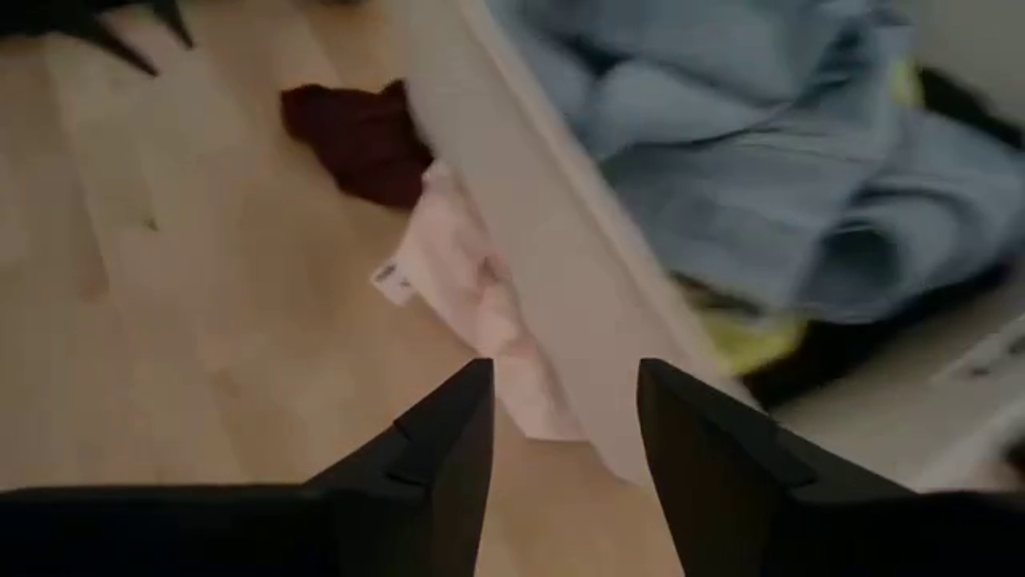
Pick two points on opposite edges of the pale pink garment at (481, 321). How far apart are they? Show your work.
Physical span ≈ 17.8 cm
Endpoints: (417, 204), (545, 438)
Apparent span = √((545 - 417)² + (438 - 204)²) = 267 px
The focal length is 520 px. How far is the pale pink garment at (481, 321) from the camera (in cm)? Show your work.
Distance = focal length × physical span / apparent span = 520 × 17.8 / 267 = 34.7 cm
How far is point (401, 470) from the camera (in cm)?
6.2
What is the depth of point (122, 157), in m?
0.42
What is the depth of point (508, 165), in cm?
22.8
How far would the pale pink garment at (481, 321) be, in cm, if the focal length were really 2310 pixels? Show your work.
Distance = focal length × physical span / apparent span = 2310 × 17.8 / 267 = 154.0 cm
